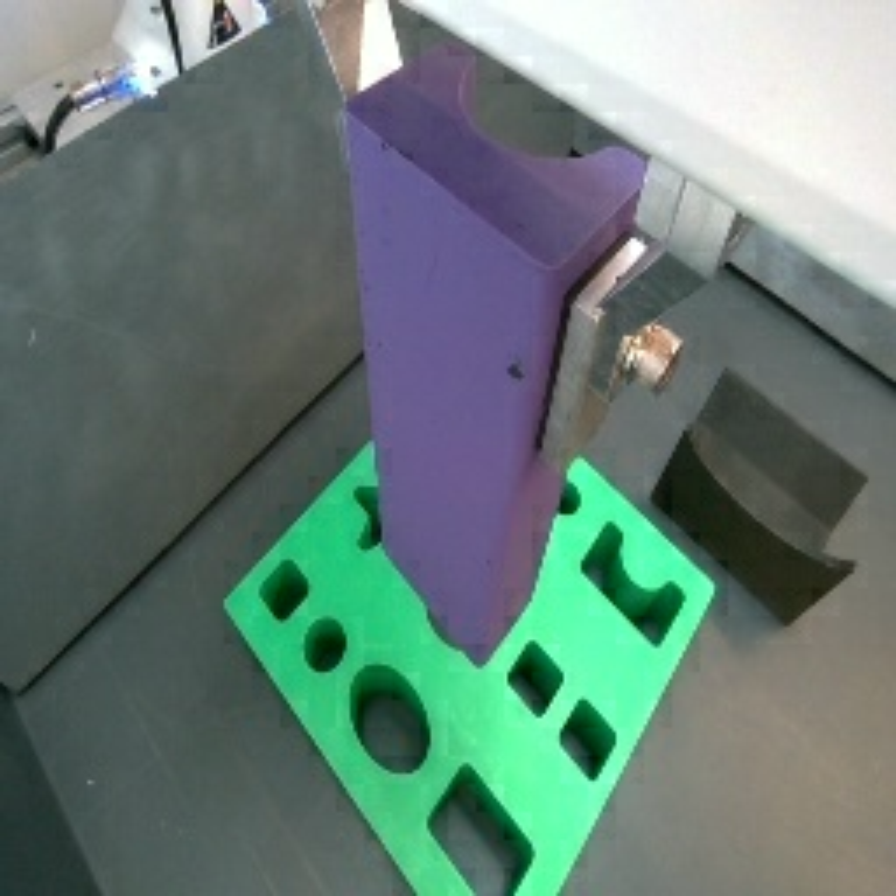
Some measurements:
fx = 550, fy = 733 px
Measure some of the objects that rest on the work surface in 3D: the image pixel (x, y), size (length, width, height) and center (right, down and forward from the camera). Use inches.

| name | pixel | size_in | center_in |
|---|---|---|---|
| black curved block | [747, 481] | [4.6, 4.5, 2.5] | [9.4, 0.7, 16.4] |

